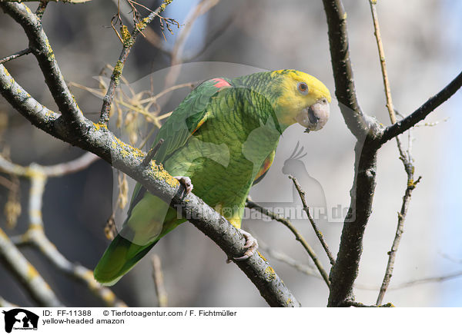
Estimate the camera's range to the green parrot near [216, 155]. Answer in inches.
26.2 inches.
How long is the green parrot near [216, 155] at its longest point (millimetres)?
350 millimetres.
